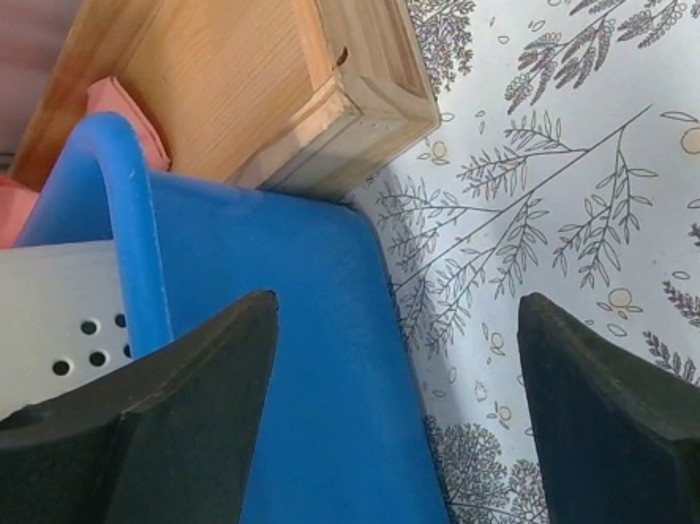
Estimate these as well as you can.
(1) Work out how far pixel (692, 207) is from the camera's viewpoint. Tell me briefly.
Solution: That's 7.0 inches.
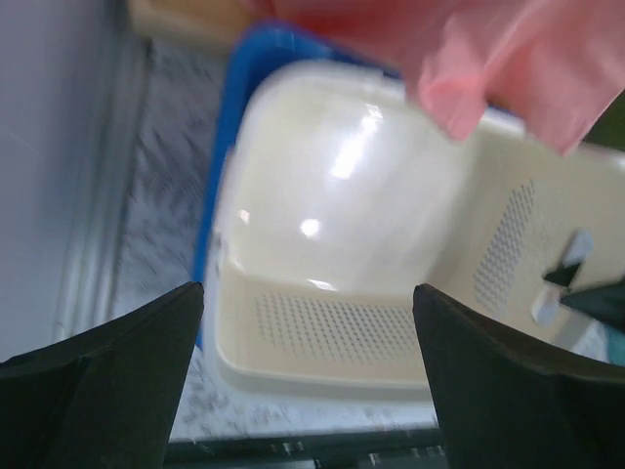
(2) Work out how far pixel (80, 139) is from the camera's viewpoint. Tell me briefly.
Solution: That's 14.6 inches.
